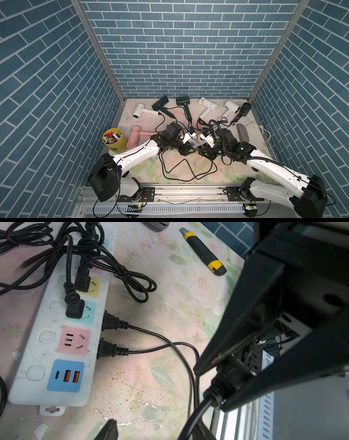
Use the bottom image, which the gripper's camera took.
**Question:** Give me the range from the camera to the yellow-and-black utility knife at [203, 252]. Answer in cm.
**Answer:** About 41.4 centimeters.

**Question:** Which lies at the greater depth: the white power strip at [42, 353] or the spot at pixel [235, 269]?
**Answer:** The spot at pixel [235, 269].

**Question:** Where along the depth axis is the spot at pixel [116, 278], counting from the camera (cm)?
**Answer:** About 27.2 centimeters.

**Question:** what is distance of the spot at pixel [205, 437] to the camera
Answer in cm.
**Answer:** About 7.4 centimeters.

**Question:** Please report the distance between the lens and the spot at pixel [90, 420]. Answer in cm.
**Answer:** About 18.1 centimeters.

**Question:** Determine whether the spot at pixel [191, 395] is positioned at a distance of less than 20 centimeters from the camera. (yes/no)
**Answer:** No.

